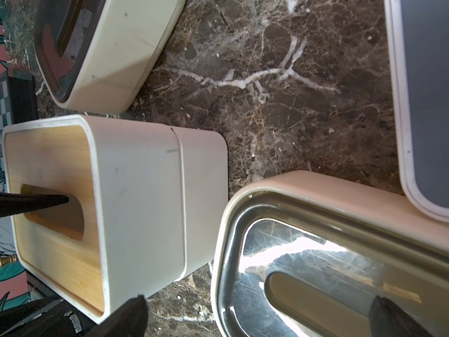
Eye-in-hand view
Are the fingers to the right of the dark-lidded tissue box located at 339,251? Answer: nope
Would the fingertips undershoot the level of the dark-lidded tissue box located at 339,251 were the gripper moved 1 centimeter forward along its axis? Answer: yep
